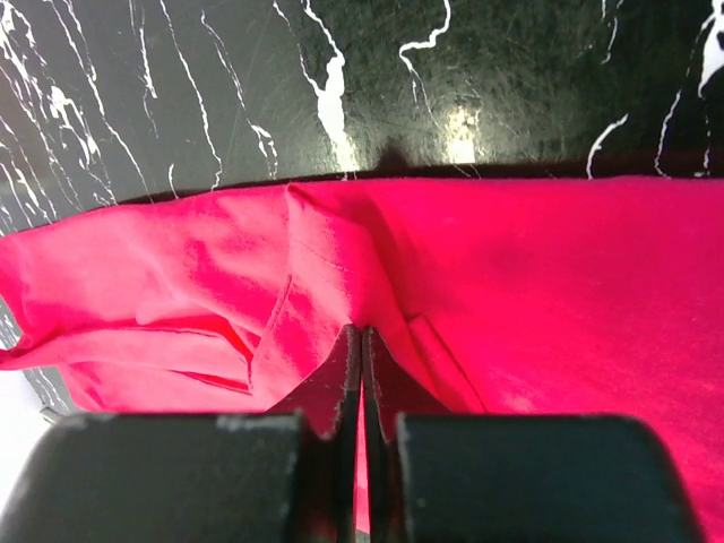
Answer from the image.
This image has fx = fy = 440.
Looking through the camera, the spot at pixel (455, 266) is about 13.8 cm away.
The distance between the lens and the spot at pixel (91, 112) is 23.1 cm.
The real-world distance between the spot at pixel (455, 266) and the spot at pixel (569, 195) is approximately 4.0 cm.
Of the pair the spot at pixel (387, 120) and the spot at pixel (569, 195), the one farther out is the spot at pixel (387, 120).
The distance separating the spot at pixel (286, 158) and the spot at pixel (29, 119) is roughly 21.4 cm.
